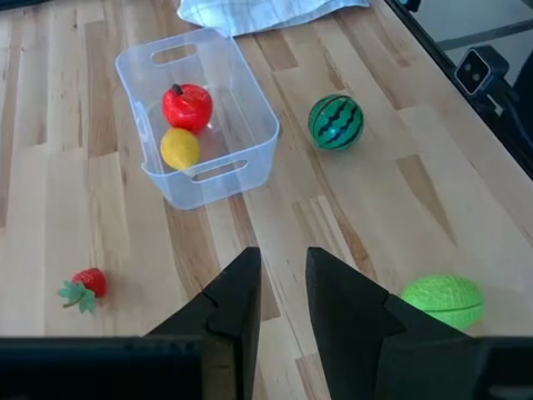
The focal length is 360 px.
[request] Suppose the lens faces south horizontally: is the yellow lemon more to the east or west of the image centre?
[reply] east
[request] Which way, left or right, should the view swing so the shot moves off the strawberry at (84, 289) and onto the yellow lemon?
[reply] right
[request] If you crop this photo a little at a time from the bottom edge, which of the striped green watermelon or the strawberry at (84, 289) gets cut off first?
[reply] the strawberry
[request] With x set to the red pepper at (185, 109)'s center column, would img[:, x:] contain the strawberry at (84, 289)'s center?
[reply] no
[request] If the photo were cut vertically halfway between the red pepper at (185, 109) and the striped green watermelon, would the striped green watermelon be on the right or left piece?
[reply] right
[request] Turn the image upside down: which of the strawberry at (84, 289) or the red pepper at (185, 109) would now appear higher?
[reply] the strawberry
